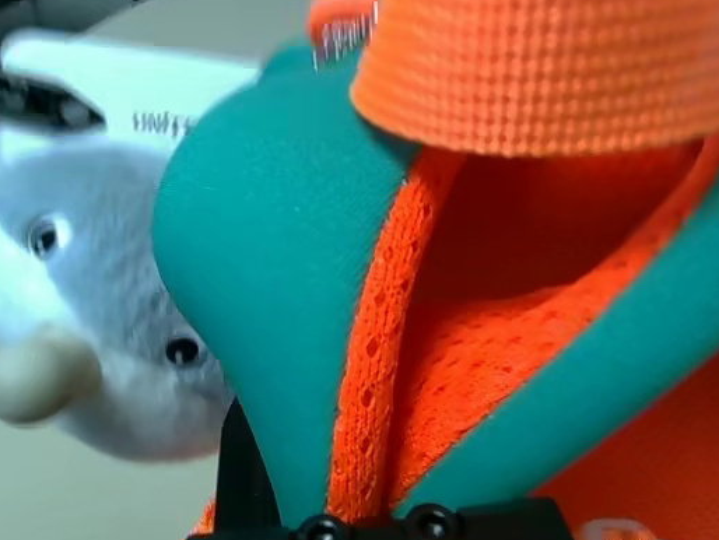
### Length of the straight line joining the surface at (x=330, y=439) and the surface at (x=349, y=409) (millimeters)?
6 mm.

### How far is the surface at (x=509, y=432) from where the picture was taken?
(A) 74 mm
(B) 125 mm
(A)

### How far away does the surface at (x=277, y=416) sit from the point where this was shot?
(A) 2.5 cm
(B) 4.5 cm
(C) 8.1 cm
(C)

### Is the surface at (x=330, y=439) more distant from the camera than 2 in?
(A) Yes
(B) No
(A)

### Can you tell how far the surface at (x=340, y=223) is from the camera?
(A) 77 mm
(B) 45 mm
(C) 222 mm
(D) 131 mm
(A)

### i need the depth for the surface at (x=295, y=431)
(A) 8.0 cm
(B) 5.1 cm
(A)

